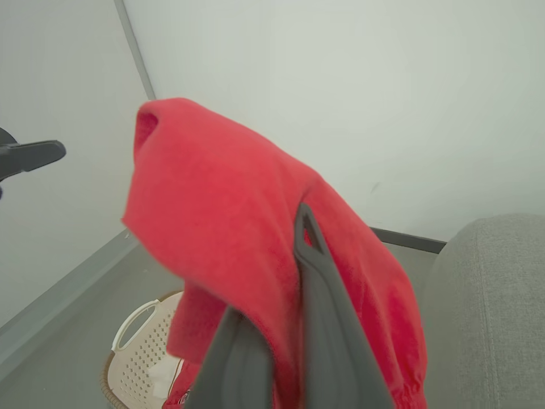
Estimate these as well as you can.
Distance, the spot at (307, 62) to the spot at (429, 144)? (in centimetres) Approx. 34.8 cm.
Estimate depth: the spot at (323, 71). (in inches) Approx. 27.3 in.
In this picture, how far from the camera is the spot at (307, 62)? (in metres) Approx. 0.702 m.
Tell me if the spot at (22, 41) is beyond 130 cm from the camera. No.
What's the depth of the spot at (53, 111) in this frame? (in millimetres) Approx. 729 mm.
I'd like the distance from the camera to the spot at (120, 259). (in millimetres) Approx. 960 mm.
